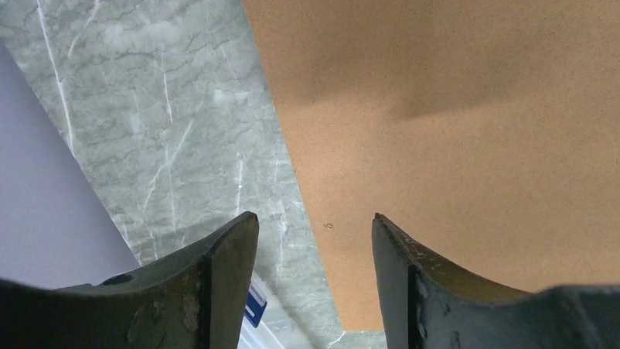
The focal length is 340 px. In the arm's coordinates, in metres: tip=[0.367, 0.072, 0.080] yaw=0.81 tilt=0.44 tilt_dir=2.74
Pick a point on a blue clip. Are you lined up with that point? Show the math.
Blue clip: at (256, 304)
Spot straight below the gripper: (334, 160)
Gap right in the image ~ -0.052 m
Gap up in the image ~ -0.110 m
Image right, in the arm's axes = (cos(yaw), sin(yaw)) = (cos(0.81), sin(0.81)) = (0.689, 0.724)
Image up, in the arm's axes = (-sin(yaw), cos(yaw)) = (-0.724, 0.689)
Move = gap right * image right + gap up * image up = -0.052 * (0.689, 0.724) + (-0.110) * (-0.724, 0.689) = (0.044, -0.113) m
Goal = tip + move = (0.367, 0.072) + (0.044, -0.113) = (0.411, -0.041) m
Length of the move = sqrt(0.044**2 + (-0.113)**2) = 0.121 m
Lined up (within 0.02 m)? 0.121 >= 0.02, so no
